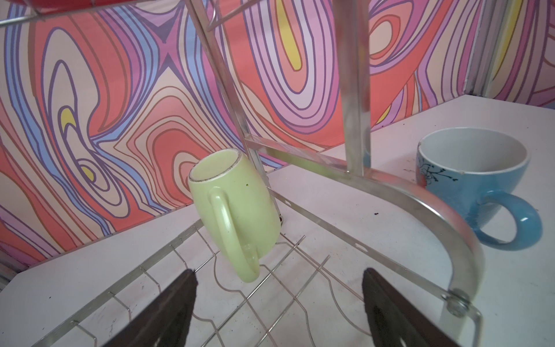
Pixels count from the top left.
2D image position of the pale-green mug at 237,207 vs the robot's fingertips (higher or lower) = higher
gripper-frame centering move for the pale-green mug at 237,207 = left by 38 millimetres / down by 23 millimetres
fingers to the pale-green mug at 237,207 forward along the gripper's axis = 88 millimetres
